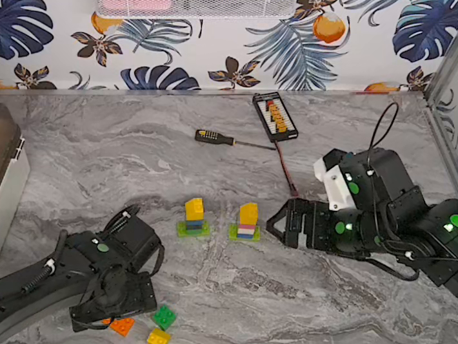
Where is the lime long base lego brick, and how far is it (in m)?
(183, 228), 0.966 m
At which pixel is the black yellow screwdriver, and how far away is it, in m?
(201, 134), 1.117 m
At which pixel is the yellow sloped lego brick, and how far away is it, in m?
(159, 338), 0.827 m
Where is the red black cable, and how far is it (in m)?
(280, 152), 1.113 m
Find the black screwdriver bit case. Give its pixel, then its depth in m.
(278, 124), 1.148 m
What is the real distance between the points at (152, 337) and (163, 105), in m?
0.58
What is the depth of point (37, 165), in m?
1.10
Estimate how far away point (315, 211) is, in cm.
64.5
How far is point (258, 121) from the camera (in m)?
1.18
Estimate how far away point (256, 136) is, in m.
1.16
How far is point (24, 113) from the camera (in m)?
1.20
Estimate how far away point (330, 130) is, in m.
1.16
